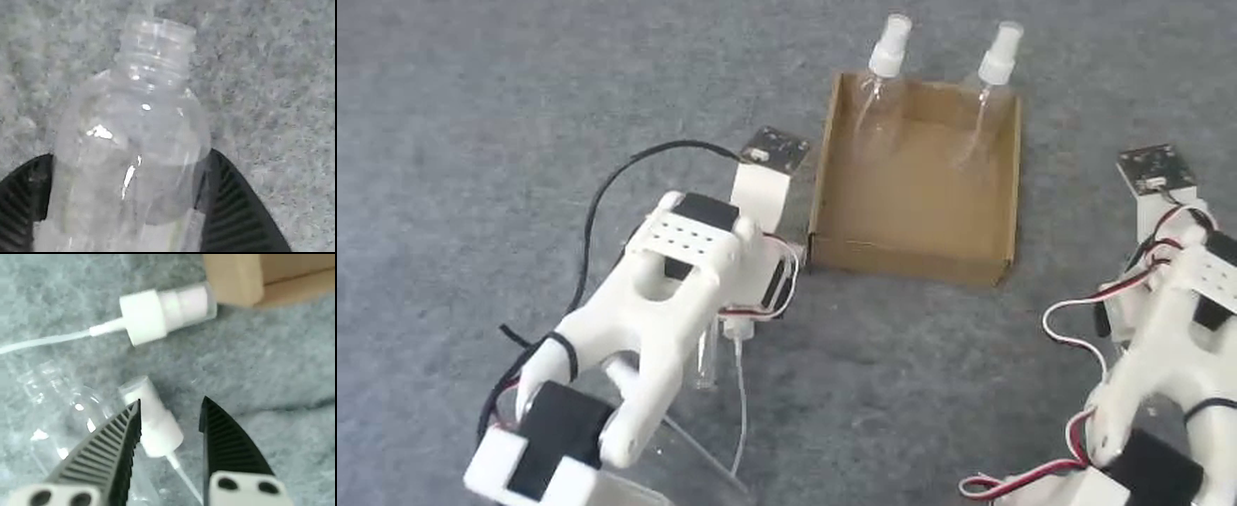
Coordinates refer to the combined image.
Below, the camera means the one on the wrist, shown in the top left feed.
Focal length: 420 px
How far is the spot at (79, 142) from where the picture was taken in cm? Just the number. 13.6
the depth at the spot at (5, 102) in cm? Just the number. 14.6
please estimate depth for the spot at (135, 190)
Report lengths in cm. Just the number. 13.7
